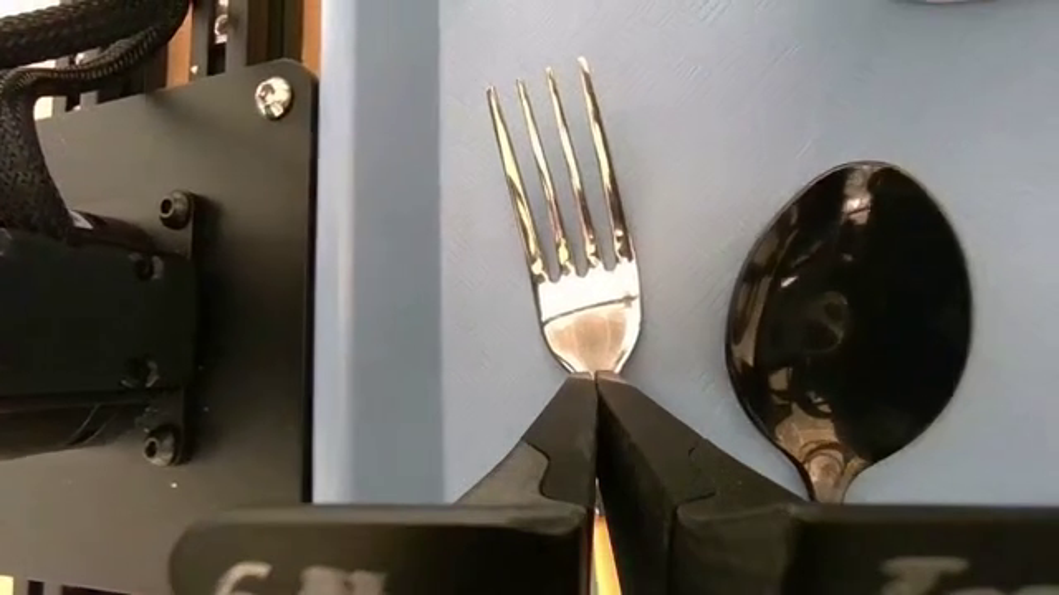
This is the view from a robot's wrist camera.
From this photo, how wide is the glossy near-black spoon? 4.8 centimeters
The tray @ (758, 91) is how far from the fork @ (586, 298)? 5.5 centimeters
